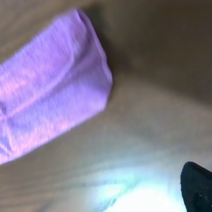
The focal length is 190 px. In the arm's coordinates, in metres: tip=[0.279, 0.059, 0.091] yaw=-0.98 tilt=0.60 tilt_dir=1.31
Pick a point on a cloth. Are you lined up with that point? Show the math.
Cloth: pixel (19, 112)
Going straight down, the gripper lands at: (130, 141)
Gap right in the picture ≈ -0.125 m
Gap up in the picture ≈ 0.027 m
Picture right, in the arm's axes = (cos(yaw), sin(yaw)) = (cos(-0.98), sin(-0.98)) = (0.557, -0.830)
Picture up, in the arm's axes = (-sin(yaw), cos(yaw)) = (0.830, 0.557)
Move = gap right × picture right + gap up × picture up = -0.125 × (0.557, -0.830) + 0.027 × (0.830, 0.557) = (-0.047, 0.119) m
Target = tip + move = (0.279, 0.059) + (-0.047, 0.119) = (0.232, 0.178) m
Distance to move = √((-0.047)² + 0.119²) = 0.128 m
Lined up (within 0.02 m)? 0.128 ≥ 0.02, so no
